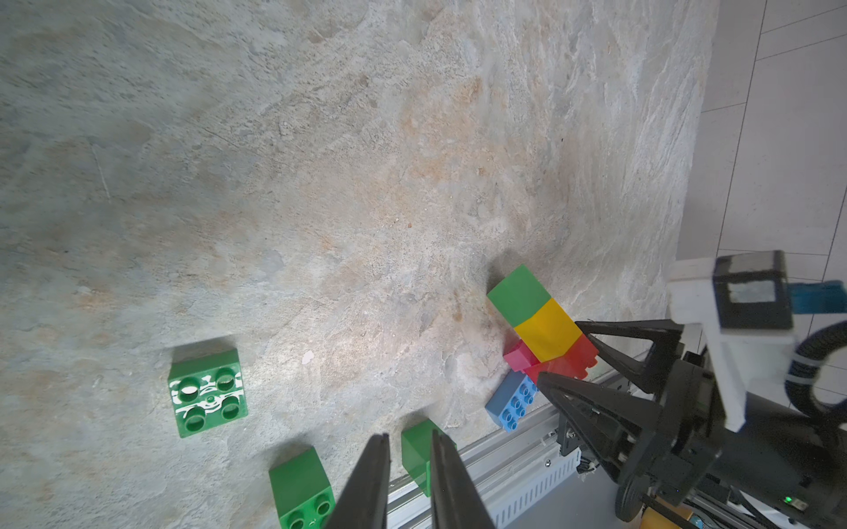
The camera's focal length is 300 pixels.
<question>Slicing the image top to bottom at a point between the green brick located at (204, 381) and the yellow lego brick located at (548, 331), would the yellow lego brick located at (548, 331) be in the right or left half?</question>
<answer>right</answer>
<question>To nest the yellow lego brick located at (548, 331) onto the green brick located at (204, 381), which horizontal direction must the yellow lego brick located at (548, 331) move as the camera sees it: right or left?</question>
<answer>left</answer>
